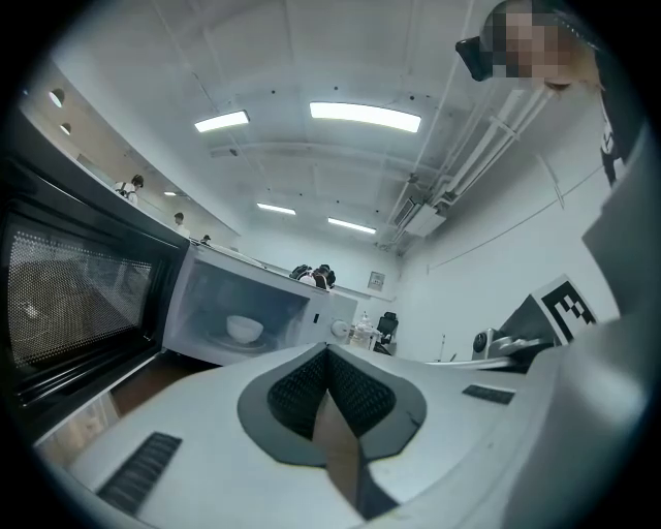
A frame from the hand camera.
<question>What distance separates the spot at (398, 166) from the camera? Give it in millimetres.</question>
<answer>about 2228 mm</answer>
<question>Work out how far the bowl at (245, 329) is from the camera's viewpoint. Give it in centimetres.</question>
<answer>about 32 cm</answer>
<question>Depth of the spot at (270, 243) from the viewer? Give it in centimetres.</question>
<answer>about 475 cm</answer>
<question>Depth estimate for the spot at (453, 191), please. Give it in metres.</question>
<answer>about 1.69 m</answer>
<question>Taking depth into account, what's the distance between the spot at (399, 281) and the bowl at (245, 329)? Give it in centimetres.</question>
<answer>about 447 cm</answer>
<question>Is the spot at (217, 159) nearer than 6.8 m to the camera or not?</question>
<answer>yes</answer>
